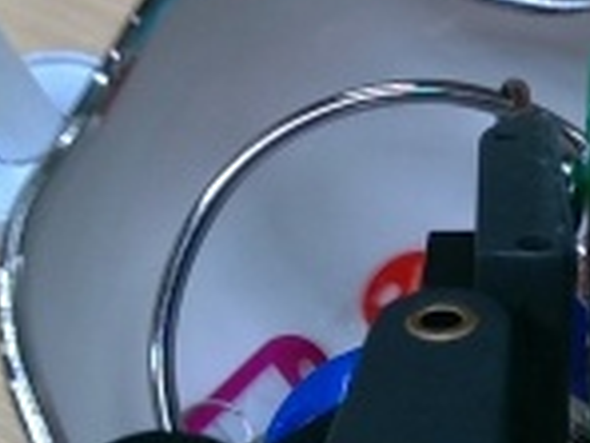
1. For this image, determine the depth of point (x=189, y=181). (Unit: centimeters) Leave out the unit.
17.4
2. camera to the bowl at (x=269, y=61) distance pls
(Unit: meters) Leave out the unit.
0.170
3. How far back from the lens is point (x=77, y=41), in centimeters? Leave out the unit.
29.8
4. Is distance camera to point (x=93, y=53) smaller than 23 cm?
no
